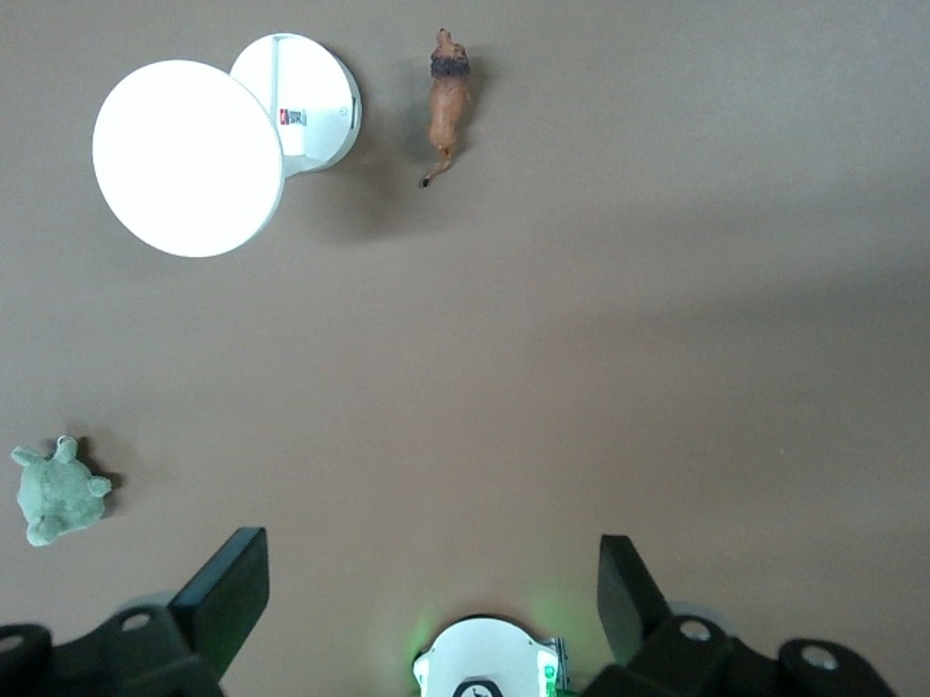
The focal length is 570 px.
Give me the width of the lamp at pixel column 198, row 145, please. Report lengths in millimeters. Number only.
103
